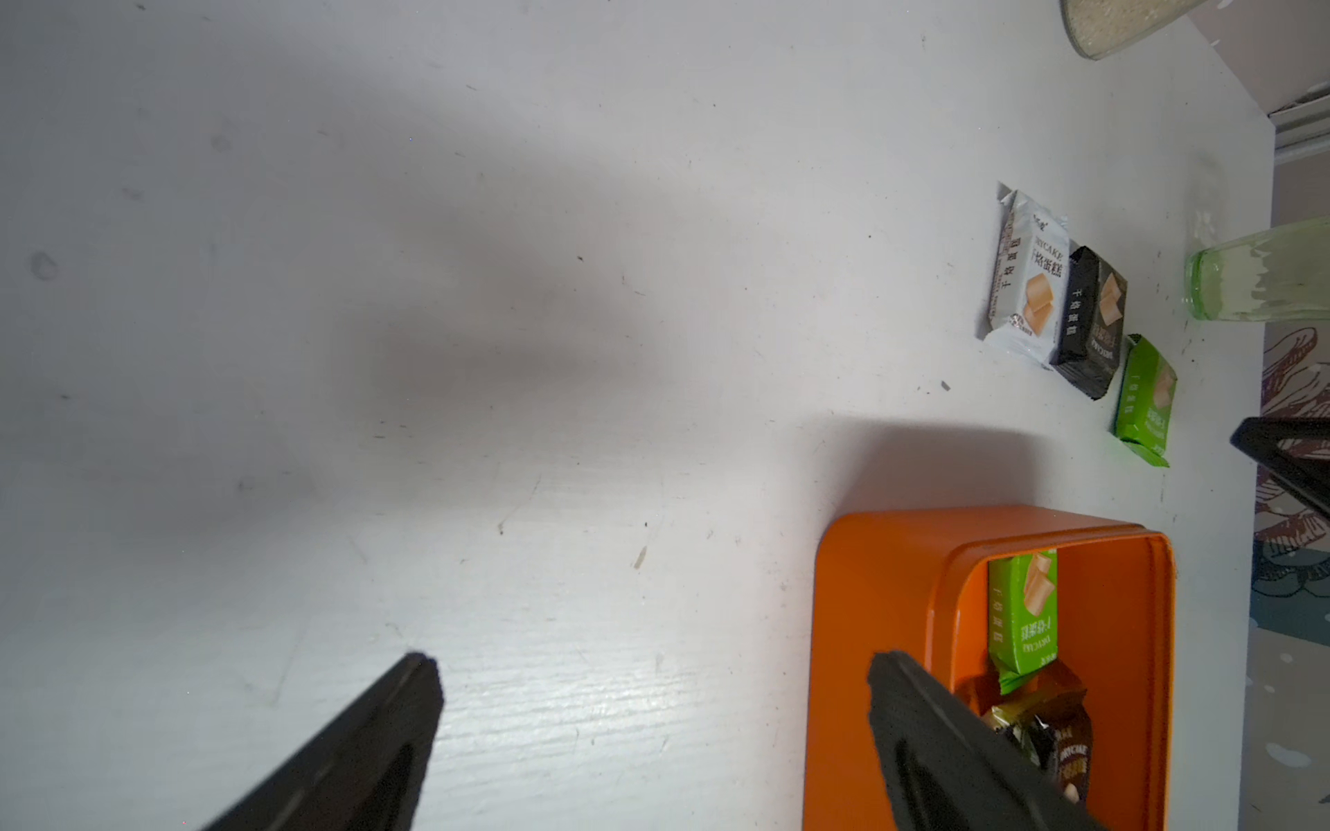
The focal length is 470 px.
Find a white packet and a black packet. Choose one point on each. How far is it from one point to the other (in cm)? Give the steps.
White packet: at (1027, 298), depth ≈ 25.4 cm
Black packet: at (1087, 356), depth ≈ 28.4 cm
Offset in the image plane ≈ 6.6 cm
Depth offset = 28.4 − 25.4 = 3.0 cm
Total distance = √(offset in the image plane² + depth offset²) = √(6.6² + 3.0²) = 7.2 cm
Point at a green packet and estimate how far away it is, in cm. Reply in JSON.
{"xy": [1022, 578], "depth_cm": 24.5}
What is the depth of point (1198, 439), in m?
0.399
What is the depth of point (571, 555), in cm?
15.9
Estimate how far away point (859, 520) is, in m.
0.207
